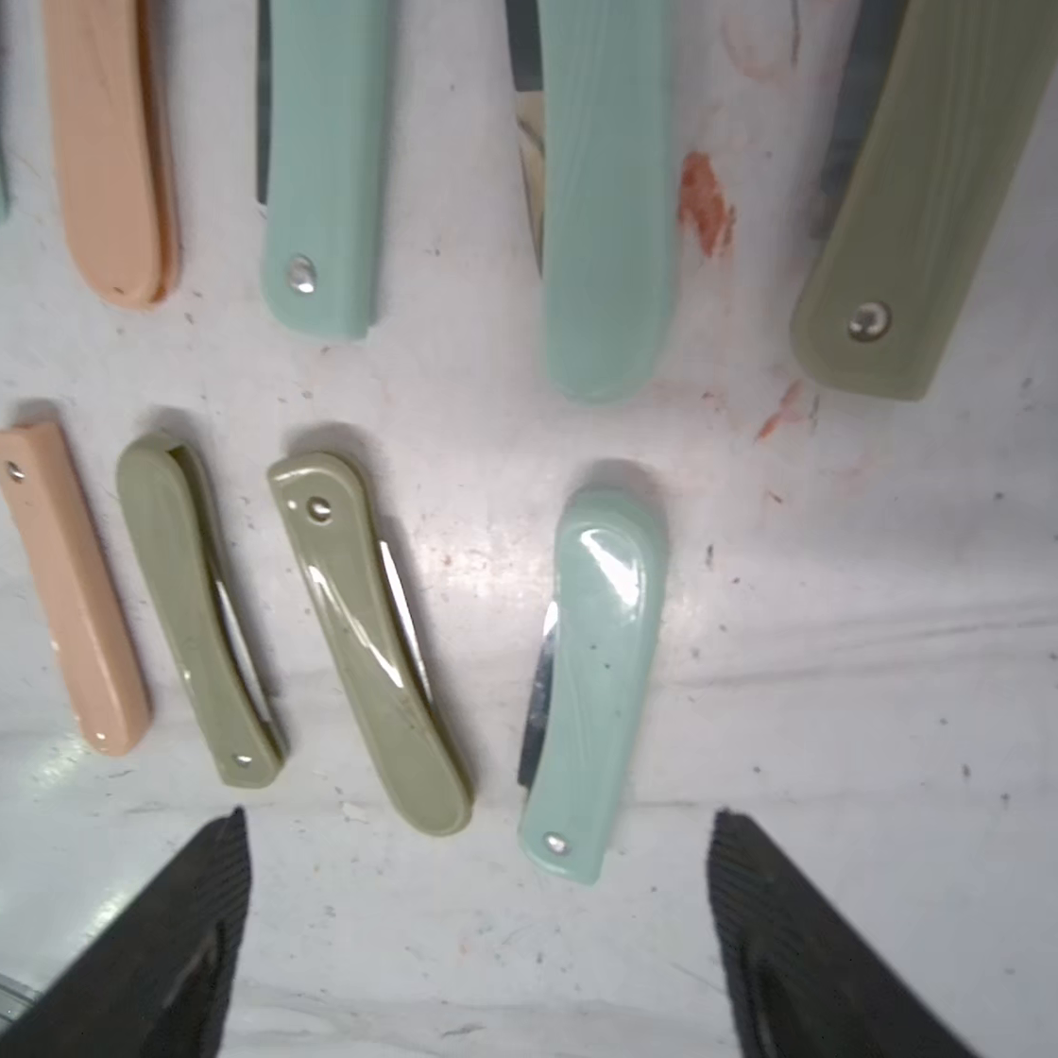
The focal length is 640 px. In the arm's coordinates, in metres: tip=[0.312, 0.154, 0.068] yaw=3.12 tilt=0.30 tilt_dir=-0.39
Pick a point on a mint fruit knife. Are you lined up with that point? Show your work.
Mint fruit knife: at (601, 659)
Spot straight below the gripper: (543, 653)
Offset right in the image ~ 0.013 m
Offset up in the image ~ 0.005 m
Image right, in the arm's axes = (cos(yaw), sin(yaw)) = (cos(3.12), sin(3.12)) = (-1.000, 0.022)
Image up, in the arm's axes = (-sin(yaw), cos(yaw)) = (-0.022, -1.000)
Move = offset right * image right + offset up * image up = 0.013 * (-1.000, 0.022) + 0.005 * (-0.022, -1.000) = (-0.013, -0.005) m
Target = tip + move = (0.312, 0.154) + (-0.013, -0.005) = (0.299, 0.149) m
Distance to move = sqrt((-0.013)**2 + (-0.005)**2) = 0.014 m
Lined up (within 0.02 m)? 0.014 < 0.02, so yes
